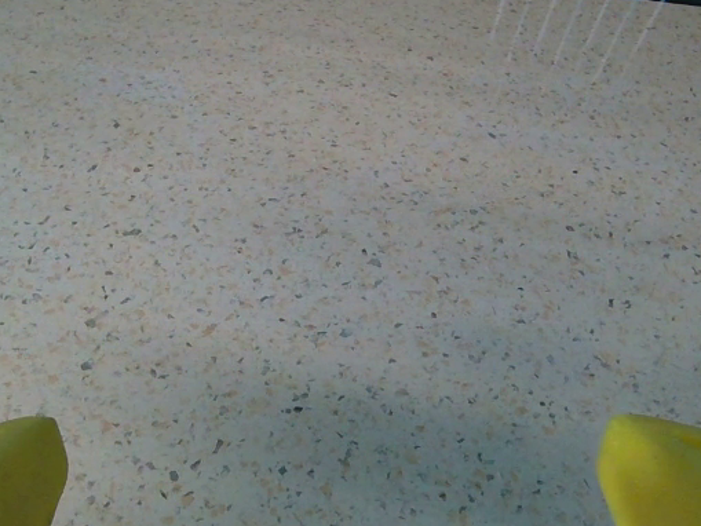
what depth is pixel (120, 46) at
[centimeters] 30.3 centimeters
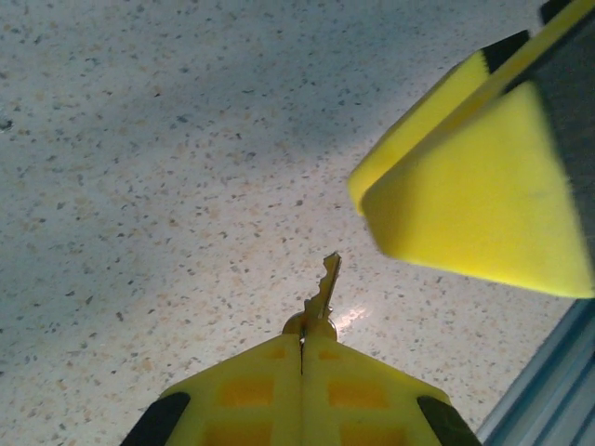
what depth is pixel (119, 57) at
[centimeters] 17.0 centimeters
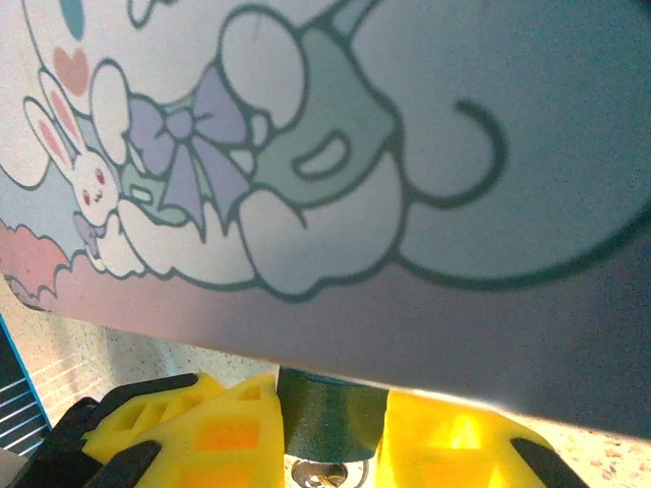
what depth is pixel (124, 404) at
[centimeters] 13.6 centimeters
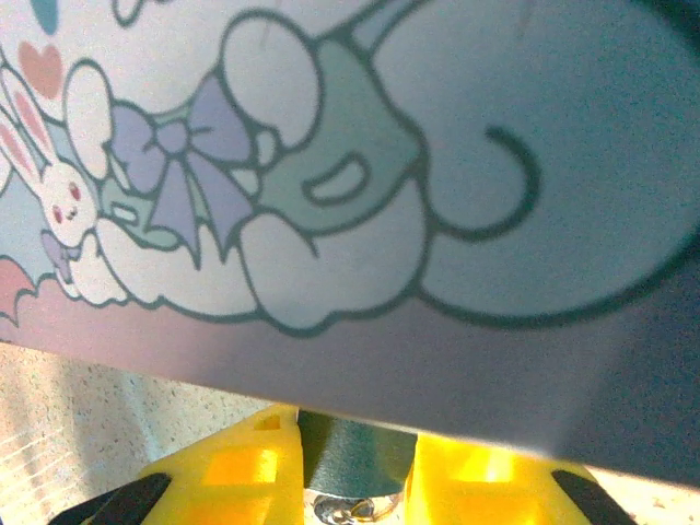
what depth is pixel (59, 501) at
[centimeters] 32.7 centimeters
